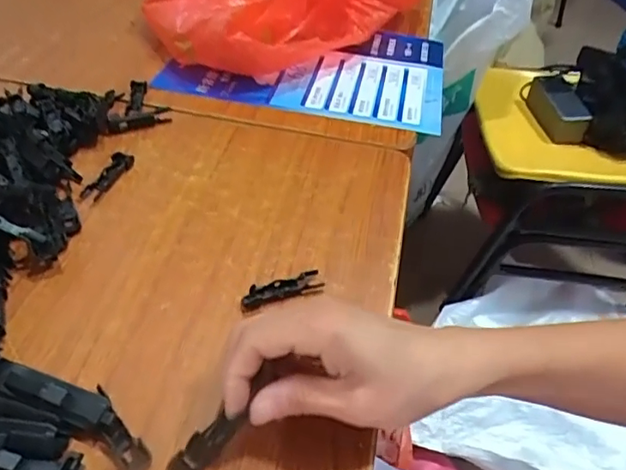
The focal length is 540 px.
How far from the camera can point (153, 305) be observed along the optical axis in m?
0.34

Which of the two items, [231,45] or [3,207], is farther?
[231,45]

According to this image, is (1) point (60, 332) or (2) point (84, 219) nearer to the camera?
(1) point (60, 332)

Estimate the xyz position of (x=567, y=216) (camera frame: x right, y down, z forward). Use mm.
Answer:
(388, -28, 818)

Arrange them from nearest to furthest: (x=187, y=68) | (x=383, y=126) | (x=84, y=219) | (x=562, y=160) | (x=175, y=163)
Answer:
(x=84, y=219)
(x=175, y=163)
(x=383, y=126)
(x=187, y=68)
(x=562, y=160)

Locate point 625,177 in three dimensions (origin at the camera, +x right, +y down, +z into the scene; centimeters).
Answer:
(46.7, -8.5, 80.0)

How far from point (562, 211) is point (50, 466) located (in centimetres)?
76.4

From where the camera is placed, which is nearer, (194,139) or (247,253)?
(247,253)

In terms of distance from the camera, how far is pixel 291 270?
370 millimetres

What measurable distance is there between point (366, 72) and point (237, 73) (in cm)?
14.6

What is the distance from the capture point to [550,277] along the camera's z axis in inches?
35.65

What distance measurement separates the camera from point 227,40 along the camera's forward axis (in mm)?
497

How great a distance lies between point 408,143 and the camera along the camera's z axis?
0.48 m

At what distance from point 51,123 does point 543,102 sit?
880mm

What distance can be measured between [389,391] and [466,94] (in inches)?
31.05

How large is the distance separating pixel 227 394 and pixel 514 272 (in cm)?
75.8

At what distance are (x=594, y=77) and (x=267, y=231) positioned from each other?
31.27 inches

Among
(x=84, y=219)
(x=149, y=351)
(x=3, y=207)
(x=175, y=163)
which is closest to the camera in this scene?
(x=149, y=351)

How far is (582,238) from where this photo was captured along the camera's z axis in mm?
846

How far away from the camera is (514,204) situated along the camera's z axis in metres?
0.81

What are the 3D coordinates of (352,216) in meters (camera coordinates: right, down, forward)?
(0.030, -0.014, 0.411)

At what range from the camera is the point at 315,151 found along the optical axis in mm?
459

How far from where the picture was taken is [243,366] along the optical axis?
0.849 feet
